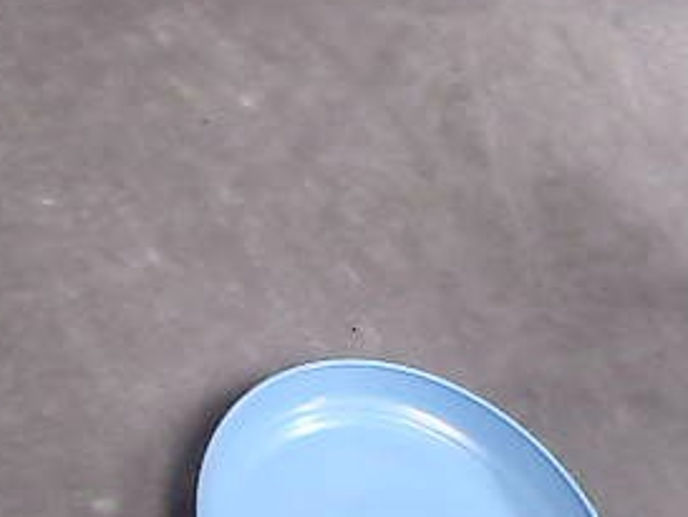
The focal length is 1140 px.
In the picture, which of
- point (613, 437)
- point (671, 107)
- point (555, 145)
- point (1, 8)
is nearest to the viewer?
point (613, 437)

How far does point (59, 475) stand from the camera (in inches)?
18.12

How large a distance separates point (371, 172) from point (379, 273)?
8.8 centimetres

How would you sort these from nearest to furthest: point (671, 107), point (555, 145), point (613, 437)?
point (613, 437) < point (555, 145) < point (671, 107)

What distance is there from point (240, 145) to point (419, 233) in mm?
117

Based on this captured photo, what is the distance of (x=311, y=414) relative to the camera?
1.741ft

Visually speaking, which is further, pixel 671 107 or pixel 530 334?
pixel 671 107

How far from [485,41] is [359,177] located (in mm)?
233

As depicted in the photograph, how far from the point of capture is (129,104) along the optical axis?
2.141 feet

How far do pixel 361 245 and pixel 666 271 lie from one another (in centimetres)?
22.5

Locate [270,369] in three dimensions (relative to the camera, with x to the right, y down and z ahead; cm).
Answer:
(-3.6, 5.4, 55.5)

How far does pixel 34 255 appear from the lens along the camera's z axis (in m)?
0.54

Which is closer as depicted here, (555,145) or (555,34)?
(555,145)

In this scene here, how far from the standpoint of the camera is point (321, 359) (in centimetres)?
57.3

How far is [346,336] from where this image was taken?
1.946 feet

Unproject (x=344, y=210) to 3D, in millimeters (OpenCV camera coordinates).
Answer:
(0, -27, 666)

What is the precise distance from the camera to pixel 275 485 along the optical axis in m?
0.50

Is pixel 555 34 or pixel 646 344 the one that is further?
pixel 555 34

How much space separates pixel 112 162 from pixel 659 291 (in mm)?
353

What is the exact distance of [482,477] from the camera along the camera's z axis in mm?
551

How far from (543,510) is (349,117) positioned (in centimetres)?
29.8

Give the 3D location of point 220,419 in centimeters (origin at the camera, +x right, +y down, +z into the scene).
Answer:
(-5.6, 7.4, 51.7)

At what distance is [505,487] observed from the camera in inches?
21.61
